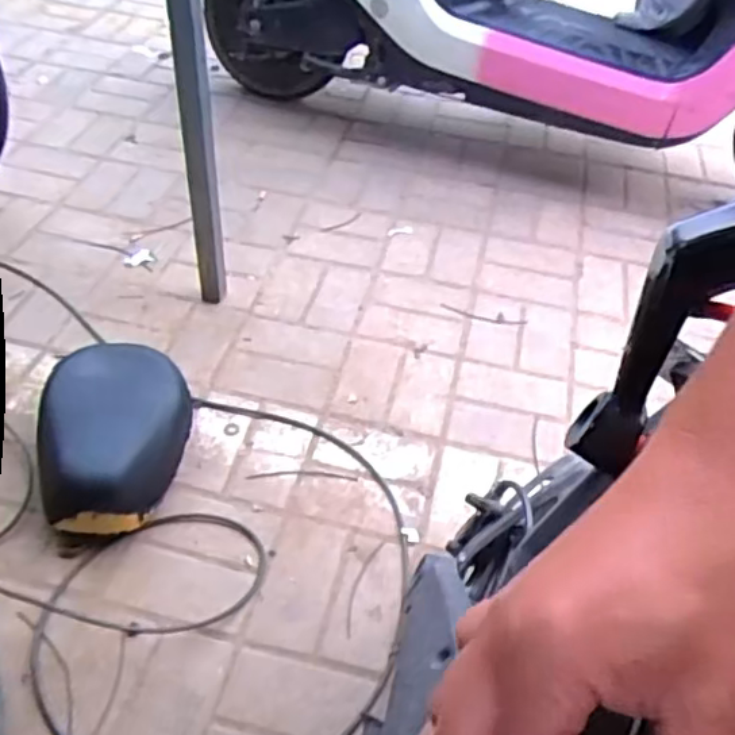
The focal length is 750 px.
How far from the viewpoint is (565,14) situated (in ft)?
5.140

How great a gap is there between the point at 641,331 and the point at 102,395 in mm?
883

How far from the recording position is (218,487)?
1100mm

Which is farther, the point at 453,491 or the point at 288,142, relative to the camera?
the point at 288,142

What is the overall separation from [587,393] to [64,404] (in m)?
0.843

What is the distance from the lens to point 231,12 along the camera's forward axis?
5.738ft

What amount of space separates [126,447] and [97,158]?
90.1cm

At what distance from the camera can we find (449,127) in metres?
1.908

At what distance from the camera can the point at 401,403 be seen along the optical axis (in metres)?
1.251

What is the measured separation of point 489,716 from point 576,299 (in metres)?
1.338

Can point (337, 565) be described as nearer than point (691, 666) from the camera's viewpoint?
No

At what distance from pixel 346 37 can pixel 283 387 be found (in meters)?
0.939

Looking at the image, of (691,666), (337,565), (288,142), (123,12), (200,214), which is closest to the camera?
(691,666)

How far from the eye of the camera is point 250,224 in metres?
1.549

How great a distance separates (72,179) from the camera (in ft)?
5.293

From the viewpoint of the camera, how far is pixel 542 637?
199mm

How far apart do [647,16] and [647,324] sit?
4.901ft

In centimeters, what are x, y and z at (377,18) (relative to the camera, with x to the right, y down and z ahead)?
(2.2, -74.7, 160.7)

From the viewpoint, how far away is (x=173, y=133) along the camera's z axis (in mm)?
1766

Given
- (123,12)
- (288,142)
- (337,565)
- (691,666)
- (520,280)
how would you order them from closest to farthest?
(691,666)
(337,565)
(520,280)
(288,142)
(123,12)

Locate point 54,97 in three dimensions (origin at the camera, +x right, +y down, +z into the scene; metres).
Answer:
(-0.774, -0.667, 1.859)

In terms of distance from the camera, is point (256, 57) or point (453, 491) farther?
point (256, 57)

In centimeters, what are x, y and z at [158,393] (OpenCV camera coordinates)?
(-30.0, 3.8, 107.8)
